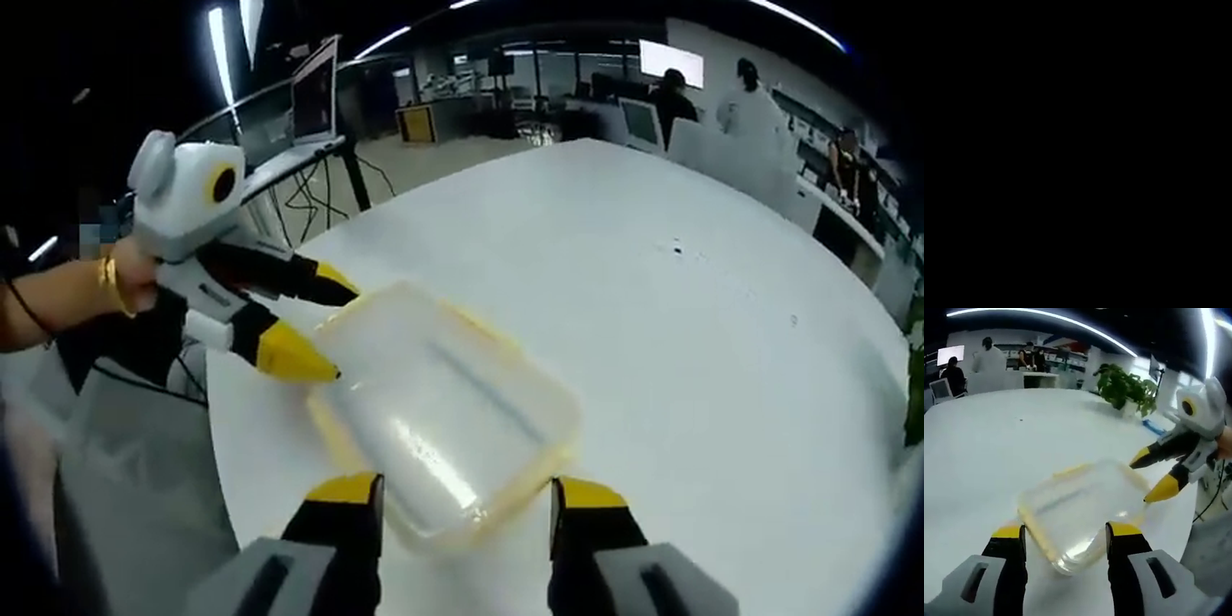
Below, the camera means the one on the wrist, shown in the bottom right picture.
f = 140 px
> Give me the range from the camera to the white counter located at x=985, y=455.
26.0 centimetres.
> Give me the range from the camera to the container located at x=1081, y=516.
19.9 centimetres.
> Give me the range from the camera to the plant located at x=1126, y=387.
59.6 centimetres.
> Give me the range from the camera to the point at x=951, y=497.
15.9 centimetres.
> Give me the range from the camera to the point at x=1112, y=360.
402.0 centimetres.
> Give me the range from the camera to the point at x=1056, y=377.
230.6 centimetres.
